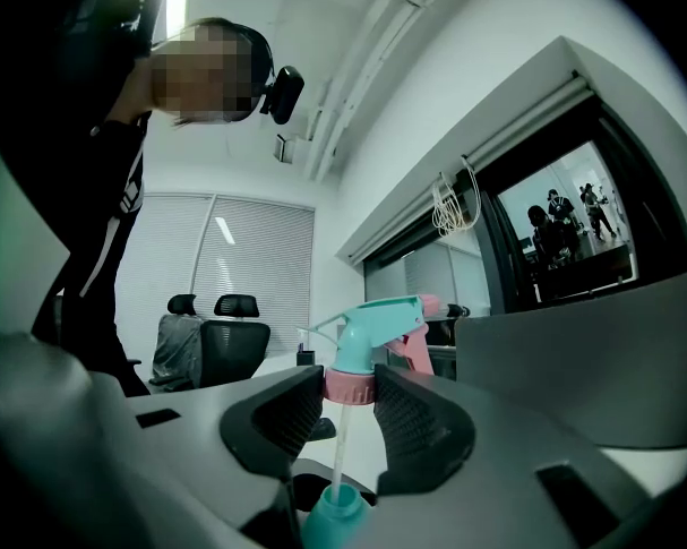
camera range to the surface at (212, 263)	1.4 m
distance camera to the surface at (420, 272)	1.9 m
true distance the surface at (212, 263) to the surface at (381, 292)	1.8 m
depth reading for the surface at (415, 199)	1.0 m
the surface at (376, 233) camera distance	1.4 m
the surface at (460, 344) to the surface at (293, 328) dist	1.5 m
viewer distance to the surface at (381, 292)	1.8 m
